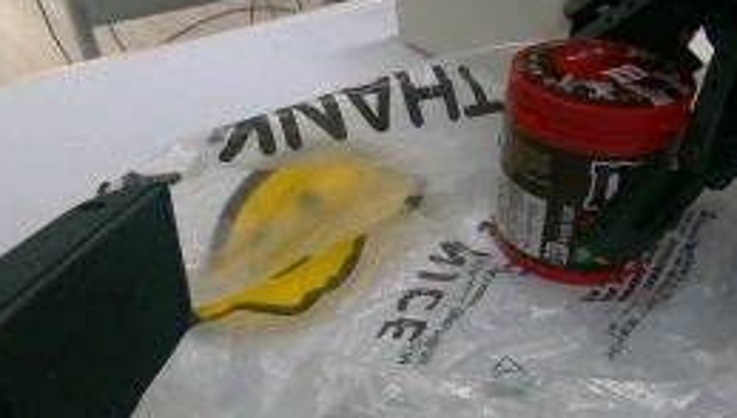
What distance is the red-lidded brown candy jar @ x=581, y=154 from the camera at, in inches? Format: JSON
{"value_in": 7.4}
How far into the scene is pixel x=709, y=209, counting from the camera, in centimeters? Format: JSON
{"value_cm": 24.4}
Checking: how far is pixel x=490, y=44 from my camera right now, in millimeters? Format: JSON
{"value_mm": 344}
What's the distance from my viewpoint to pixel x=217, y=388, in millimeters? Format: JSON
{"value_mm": 189}
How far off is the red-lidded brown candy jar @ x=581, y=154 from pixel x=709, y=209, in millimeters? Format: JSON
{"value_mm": 96}
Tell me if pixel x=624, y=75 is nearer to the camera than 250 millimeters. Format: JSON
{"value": true}
